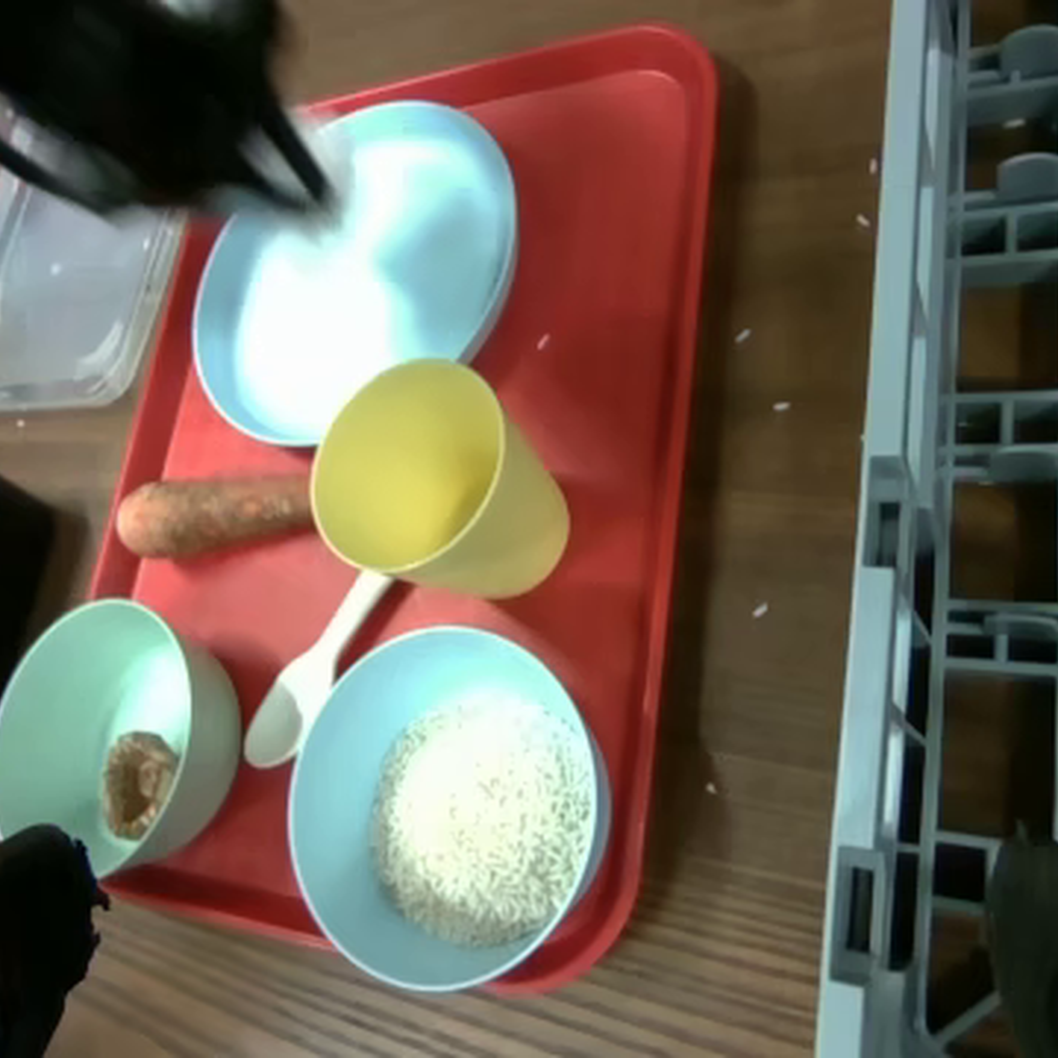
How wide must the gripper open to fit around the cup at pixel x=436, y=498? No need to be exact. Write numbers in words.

seventy-five millimetres

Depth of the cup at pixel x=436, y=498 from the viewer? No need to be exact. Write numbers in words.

three hundred seventy-one millimetres

